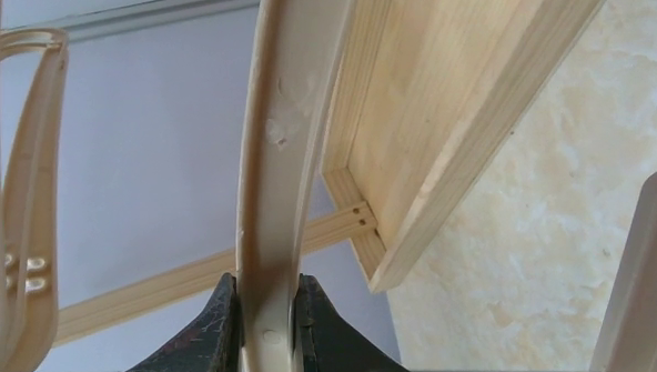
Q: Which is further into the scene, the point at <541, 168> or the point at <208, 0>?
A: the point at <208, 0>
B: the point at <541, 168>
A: A
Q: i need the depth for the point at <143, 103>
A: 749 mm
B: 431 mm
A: A
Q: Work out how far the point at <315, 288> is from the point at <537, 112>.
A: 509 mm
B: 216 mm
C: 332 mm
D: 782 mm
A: C
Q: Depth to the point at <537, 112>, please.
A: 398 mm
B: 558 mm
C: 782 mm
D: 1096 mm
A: A
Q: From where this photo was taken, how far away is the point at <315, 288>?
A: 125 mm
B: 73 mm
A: A
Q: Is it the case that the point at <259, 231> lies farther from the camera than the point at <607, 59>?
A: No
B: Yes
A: A
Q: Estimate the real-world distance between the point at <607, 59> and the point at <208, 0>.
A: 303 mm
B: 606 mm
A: B
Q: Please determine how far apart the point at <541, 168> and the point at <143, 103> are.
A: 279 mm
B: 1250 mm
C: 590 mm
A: C
